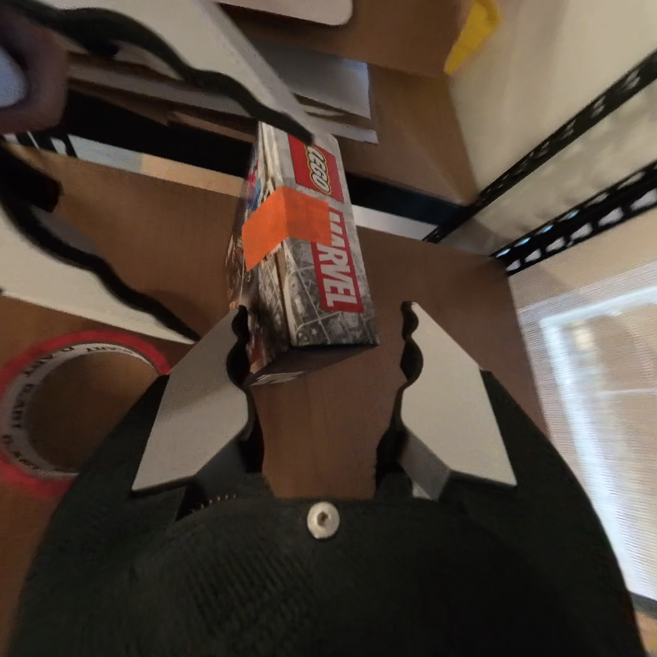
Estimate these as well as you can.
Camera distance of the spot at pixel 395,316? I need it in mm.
324 millimeters.
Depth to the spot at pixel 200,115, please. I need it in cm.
29.1 centimeters.
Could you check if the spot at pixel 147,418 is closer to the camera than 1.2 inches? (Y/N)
N.
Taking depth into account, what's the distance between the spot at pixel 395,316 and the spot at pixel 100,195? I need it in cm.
30.1 centimeters.
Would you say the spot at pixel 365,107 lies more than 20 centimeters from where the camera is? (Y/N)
Y.
